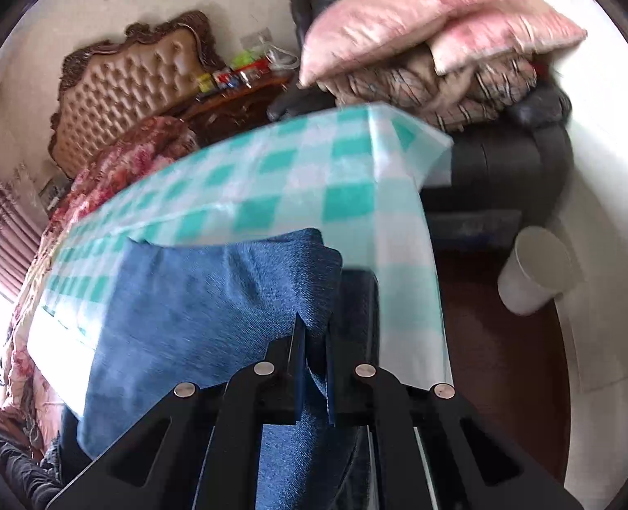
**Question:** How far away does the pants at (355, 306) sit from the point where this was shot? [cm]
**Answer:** Roughly 15.5 centimetres from the viewpoint.

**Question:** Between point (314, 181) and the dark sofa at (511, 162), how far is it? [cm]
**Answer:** Around 53.6 centimetres, point to point.

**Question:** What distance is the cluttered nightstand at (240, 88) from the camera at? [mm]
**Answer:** Looks like 896 millimetres.

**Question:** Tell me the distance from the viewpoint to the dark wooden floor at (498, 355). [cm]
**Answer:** About 61.2 centimetres.

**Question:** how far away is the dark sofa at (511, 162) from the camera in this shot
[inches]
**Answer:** Roughly 18.1 inches from the viewpoint.

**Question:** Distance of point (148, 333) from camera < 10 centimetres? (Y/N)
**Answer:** N

